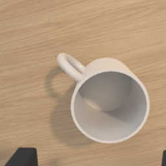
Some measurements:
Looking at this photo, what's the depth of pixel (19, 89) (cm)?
Approximately 34.6 centimetres.

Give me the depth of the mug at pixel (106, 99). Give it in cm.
Approximately 33.6 centimetres.

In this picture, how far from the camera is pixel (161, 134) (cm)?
Approximately 34.7 centimetres.

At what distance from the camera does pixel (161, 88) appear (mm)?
Approximately 332 millimetres.

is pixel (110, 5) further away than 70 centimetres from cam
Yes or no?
No.

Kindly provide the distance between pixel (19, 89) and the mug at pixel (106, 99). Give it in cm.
Approximately 13.6 centimetres.

